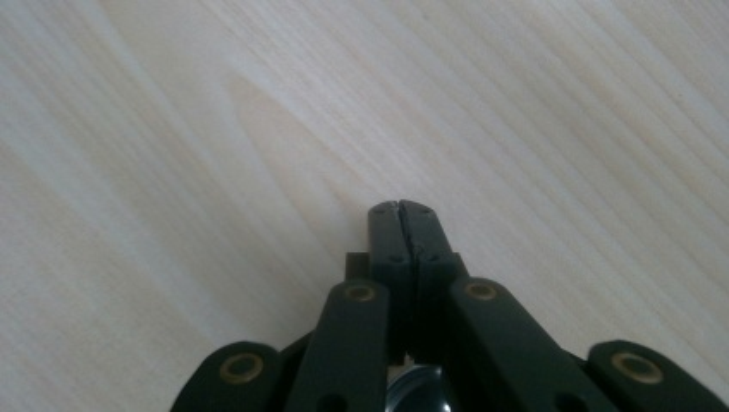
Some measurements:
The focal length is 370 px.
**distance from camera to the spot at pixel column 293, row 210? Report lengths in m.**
0.12m

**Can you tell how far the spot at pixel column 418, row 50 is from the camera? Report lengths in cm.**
13cm

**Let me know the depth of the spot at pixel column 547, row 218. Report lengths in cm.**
13cm

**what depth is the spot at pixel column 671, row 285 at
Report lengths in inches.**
5in

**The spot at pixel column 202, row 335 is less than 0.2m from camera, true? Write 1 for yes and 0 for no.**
1

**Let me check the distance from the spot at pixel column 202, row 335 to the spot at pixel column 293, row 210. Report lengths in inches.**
2in

